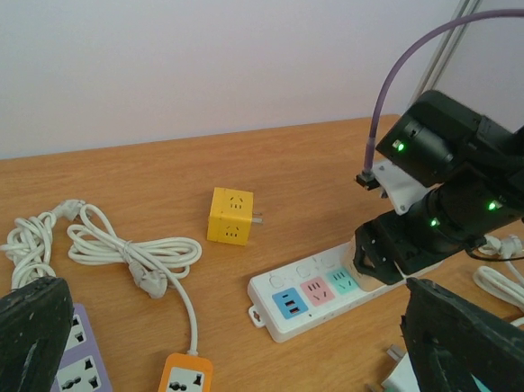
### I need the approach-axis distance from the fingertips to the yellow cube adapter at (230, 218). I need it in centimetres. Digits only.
33.4

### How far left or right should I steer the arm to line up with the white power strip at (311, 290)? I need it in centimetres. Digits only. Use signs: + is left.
-9.3

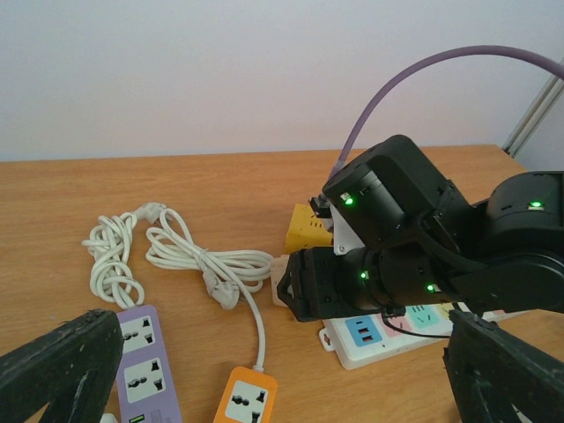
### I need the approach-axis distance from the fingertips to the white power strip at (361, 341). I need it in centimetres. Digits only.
21.2

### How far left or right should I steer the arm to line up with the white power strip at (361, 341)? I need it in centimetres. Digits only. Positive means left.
-8.9

